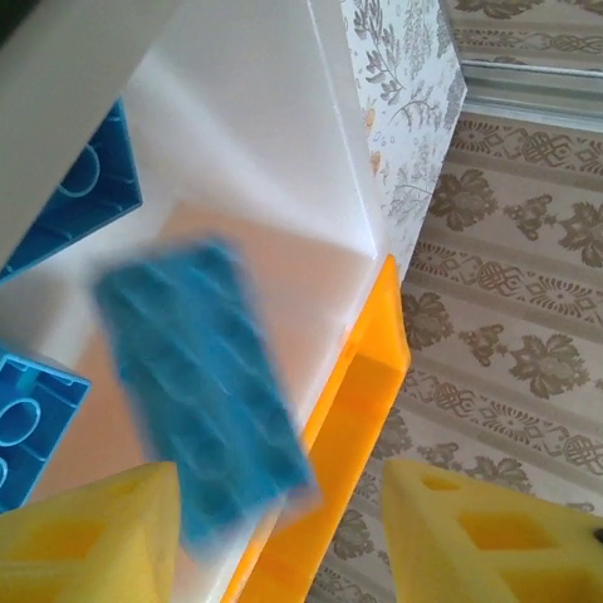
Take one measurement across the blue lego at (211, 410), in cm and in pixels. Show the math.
Real size ≈ 6.1 cm
Edges: (157, 256), (248, 517)
Size in the image = √((248 - 157)² + (517 - 256)²) = 276 px
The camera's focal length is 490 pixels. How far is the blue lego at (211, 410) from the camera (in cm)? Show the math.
Depth = focal length × real size / size in the image = 490 × 6.1 / 276 = 10.8 cm
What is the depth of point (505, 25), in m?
0.407
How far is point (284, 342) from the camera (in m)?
0.146
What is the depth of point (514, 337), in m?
0.501
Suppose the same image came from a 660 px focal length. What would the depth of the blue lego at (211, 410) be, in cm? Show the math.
Depth = focal length × real size / size in the image = 660 × 6.1 / 276 = 14.6 cm
